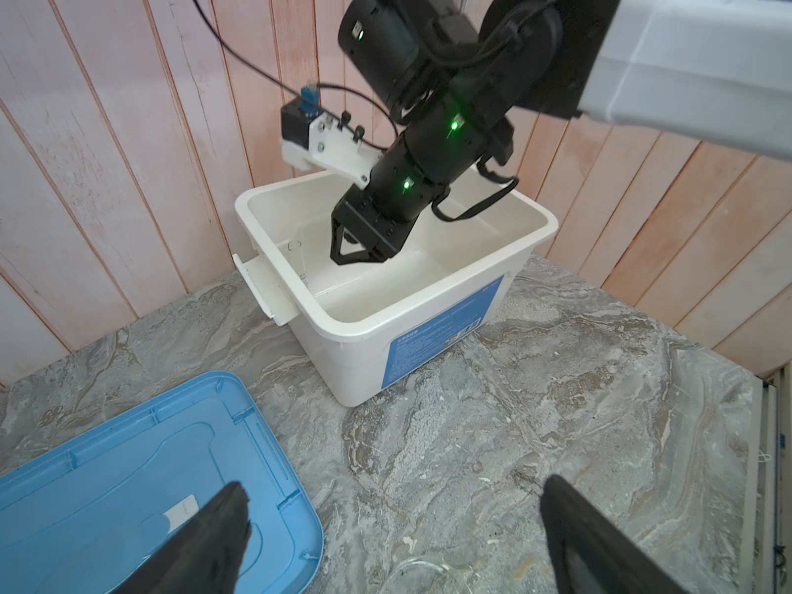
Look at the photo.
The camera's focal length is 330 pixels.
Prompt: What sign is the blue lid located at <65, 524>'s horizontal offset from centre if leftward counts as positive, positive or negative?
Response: positive

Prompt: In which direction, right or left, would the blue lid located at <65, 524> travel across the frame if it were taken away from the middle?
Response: left

